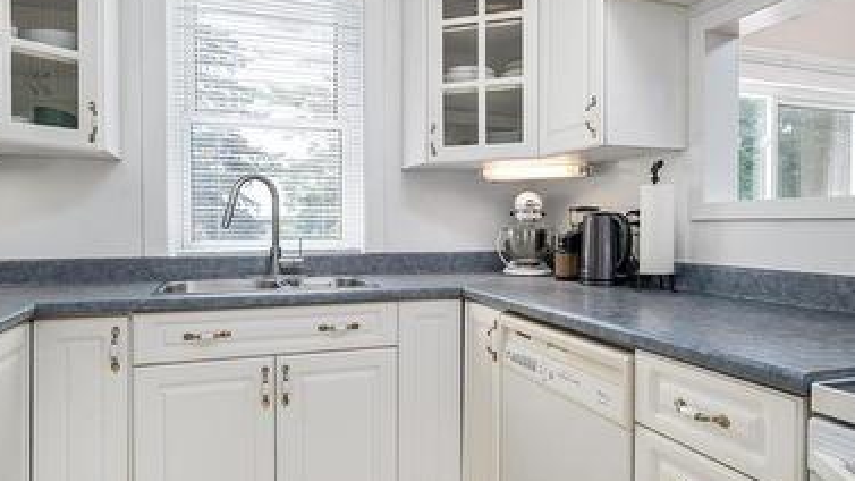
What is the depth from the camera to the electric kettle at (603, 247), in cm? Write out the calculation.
Edges: (606, 211), (606, 283)
True span parallel to the image plane ≈ 25.7 cm
Apparent span = 283 - 211 = 72 px
Focal length ≈ 590 px
Distance = focal length · true span / apparent span = 590 · 25.7 / 72 = 210.6 cm
